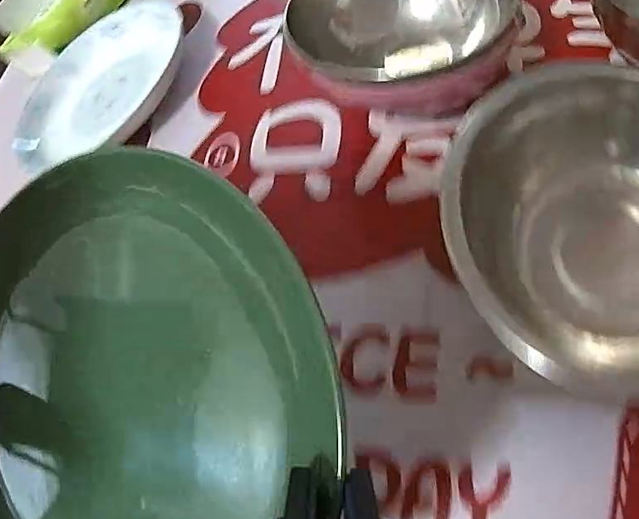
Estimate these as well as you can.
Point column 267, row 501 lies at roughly 130 mm from the camera.
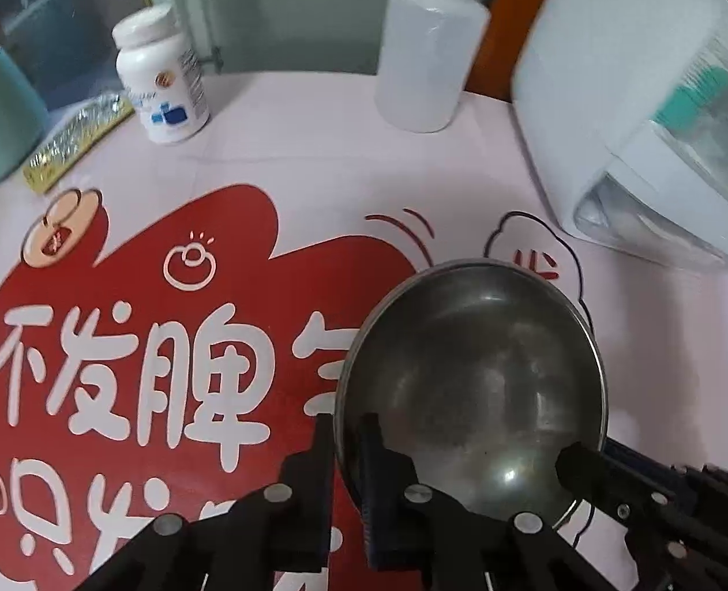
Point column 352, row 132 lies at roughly 233 mm from the camera.
